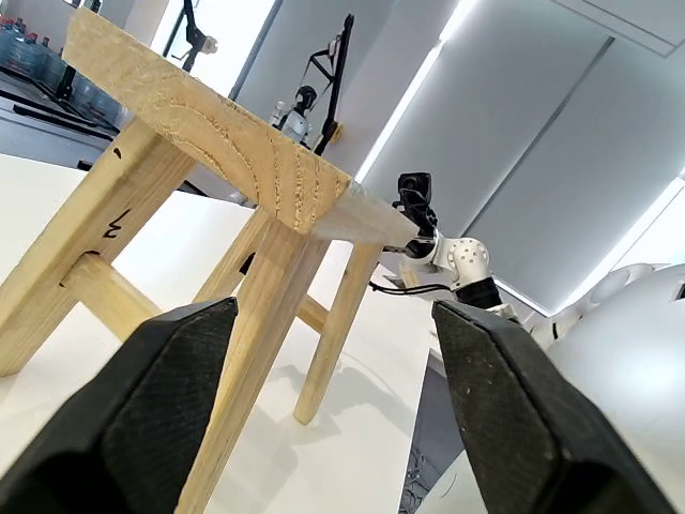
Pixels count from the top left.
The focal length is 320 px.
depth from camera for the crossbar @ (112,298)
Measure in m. 0.196 m from the camera.
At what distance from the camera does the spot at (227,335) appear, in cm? The depth is 9.8 cm.
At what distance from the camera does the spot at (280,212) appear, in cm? It's 13.1 cm away.
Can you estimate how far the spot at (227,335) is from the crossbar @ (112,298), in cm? Best guess: 14.2 cm.
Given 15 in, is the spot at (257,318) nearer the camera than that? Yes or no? Yes.
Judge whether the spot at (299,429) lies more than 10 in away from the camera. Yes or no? Yes.
